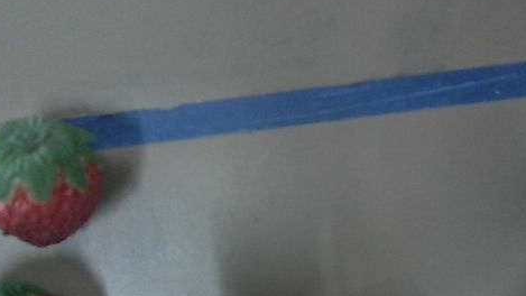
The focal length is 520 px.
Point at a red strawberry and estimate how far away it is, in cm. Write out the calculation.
Location: (33, 172)
Endpoints: (13, 233), (56, 121)
Span in the image = sqrt((56 - 13)**2 + (233 - 121)**2) = 120 px
Actual span ~ 3.1 cm
Depth = focal length * actual span / span in the image = 520 * 3.1 / 120 = 13.4 cm
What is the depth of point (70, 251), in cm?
15.8
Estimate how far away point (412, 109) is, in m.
0.151
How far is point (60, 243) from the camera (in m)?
0.158
